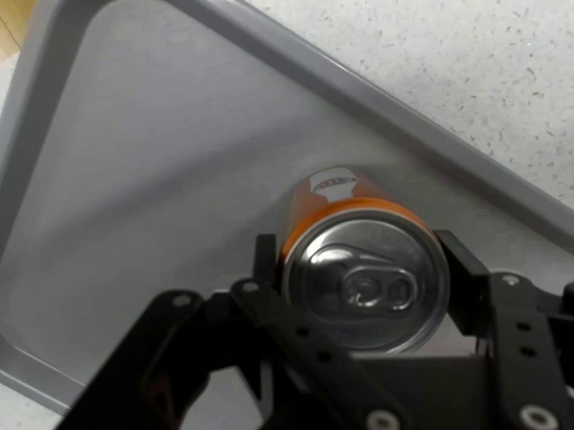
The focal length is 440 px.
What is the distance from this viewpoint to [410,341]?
0.499ft

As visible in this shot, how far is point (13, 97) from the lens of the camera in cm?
22.8

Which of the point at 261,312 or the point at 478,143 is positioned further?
the point at 478,143

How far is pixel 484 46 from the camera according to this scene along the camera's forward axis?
0.702ft

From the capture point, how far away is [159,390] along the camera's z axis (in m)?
0.092

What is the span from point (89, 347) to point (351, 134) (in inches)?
9.17

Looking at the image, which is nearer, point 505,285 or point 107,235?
point 505,285

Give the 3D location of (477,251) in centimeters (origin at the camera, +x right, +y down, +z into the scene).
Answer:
(10.7, 2.0, 25.0)

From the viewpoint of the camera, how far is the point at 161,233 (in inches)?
10.50

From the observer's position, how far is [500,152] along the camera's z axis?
232 mm

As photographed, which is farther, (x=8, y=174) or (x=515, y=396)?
(x=8, y=174)

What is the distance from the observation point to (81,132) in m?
0.248

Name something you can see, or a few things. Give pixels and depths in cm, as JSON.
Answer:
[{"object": "silver-topped can", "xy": [366, 298], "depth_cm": 14.9}]

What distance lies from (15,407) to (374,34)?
374mm

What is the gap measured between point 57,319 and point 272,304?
0.825 feet

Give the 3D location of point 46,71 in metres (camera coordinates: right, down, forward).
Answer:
(-0.128, -0.076, 0.227)

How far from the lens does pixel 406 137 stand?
0.218 metres

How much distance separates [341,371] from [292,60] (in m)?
0.164
